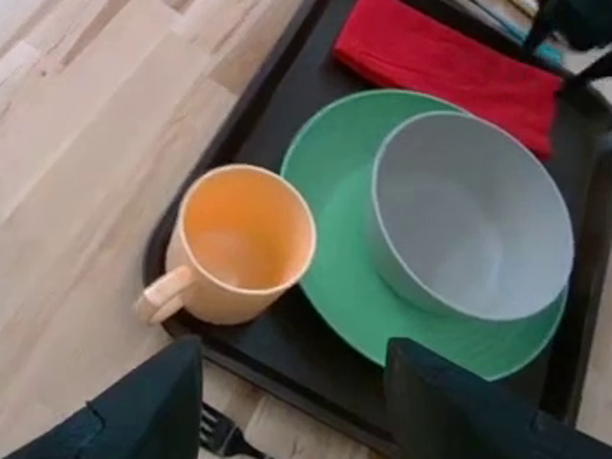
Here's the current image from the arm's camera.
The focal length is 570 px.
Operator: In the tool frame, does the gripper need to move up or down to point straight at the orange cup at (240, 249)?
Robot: Down.
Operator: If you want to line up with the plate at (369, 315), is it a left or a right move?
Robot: Right.
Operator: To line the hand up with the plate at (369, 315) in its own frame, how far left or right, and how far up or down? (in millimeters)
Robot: 82 mm to the right, 130 mm down.
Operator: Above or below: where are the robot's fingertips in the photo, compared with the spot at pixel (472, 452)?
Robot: Above.
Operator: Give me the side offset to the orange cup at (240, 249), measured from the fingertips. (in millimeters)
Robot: 18 mm to the left.
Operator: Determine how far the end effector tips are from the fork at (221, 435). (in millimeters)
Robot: 290 mm.
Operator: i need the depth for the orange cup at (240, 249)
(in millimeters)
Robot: 422 mm.
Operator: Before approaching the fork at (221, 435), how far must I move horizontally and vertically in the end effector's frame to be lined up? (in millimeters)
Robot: 31 mm to the left, 181 mm down.
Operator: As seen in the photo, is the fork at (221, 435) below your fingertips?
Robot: Yes.
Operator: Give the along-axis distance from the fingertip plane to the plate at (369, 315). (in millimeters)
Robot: 308 mm.
